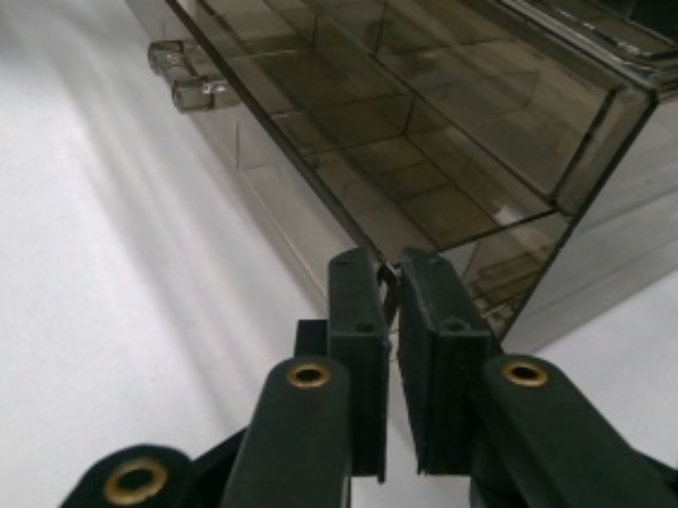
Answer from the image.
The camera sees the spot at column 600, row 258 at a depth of 14.1 centimetres.
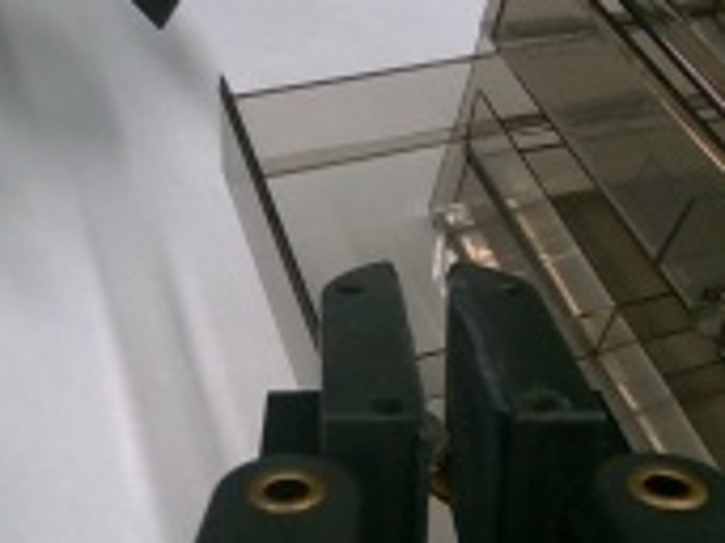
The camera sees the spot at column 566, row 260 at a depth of 20.8 centimetres.
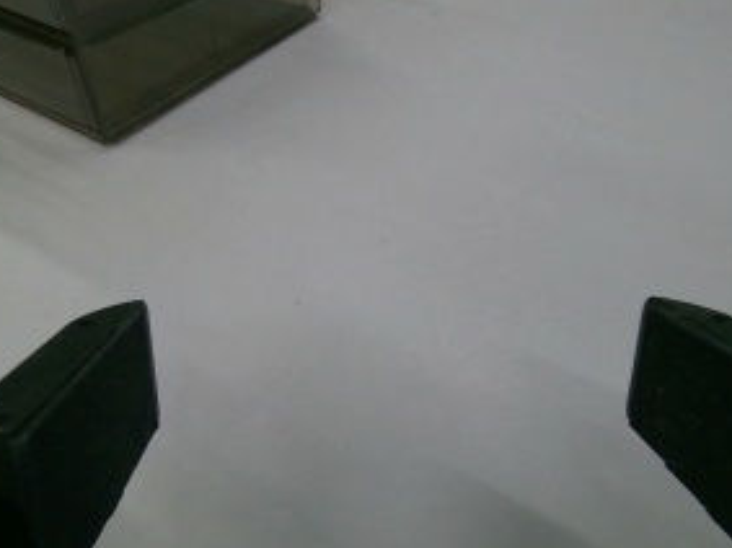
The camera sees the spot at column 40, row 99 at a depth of 19.7 centimetres.
